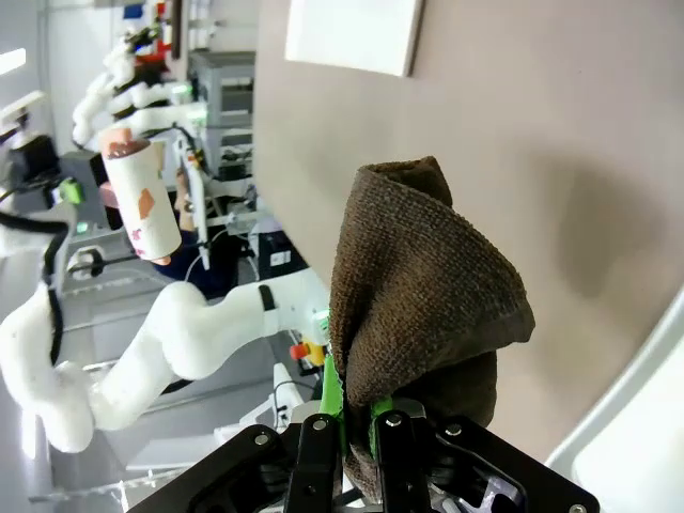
Input: What is the depth value of the cloth at [428, 300]?
Output: 10.8 centimeters
Input: Who is nearer to the camera, the surface at [372, 239] or the surface at [495, 467]?
Output: the surface at [495, 467]
Input: I need the actual distance from the surface at [535, 102] to the cloth at [428, 300], not the on-screen one.
Output: 19.4 centimeters
Input: Quick sanity check: the surface at [186, 28] more than 310 centimeters out from the camera?
Output: no
Input: How much distance separates the camera from the surface at [546, 366]?
Output: 25.4 centimeters
Input: Measured from the camera, is the surface at [118, 22] farther than the surface at [559, 387]?
Output: yes
Input: Checking: how far is the surface at [535, 102] from my camera right now?
Output: 22.1 centimeters
Input: Let me check the distance from the surface at [186, 28] to the surface at [546, 366].
Output: 207.8 centimeters
